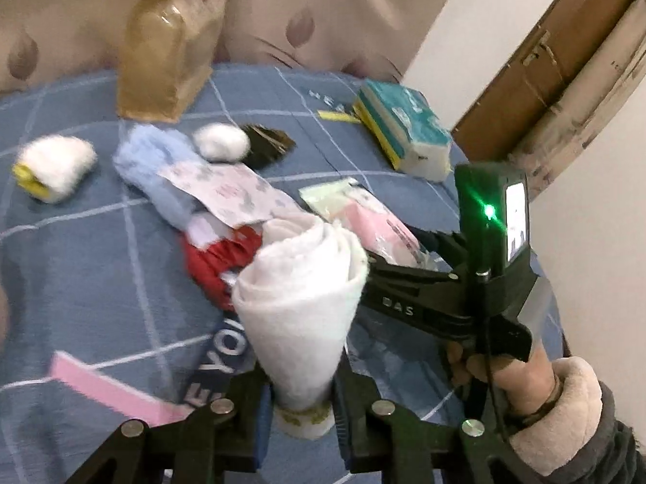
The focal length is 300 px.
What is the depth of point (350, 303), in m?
0.082
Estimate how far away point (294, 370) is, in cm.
8.6
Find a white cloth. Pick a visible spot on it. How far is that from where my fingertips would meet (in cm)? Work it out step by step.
Where the fingertips would meet: at (300, 346), depth ~ 13.1 cm
White cloth: at (294, 299), depth ~ 7.6 cm
Ahead = object depth - fingertip depth = 7.6 - 13.1 = -5.5 cm
Right of the fingertips ~ -0.1 cm
Down from the fingertips ~ -2.7 cm
Distance = sqrt(ahead**2 + right**2 + down**2) = sqrt((-5.5)**2 + (-0.1)**2 + (-2.7)**2) = 6.1 cm
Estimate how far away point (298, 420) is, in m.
0.105
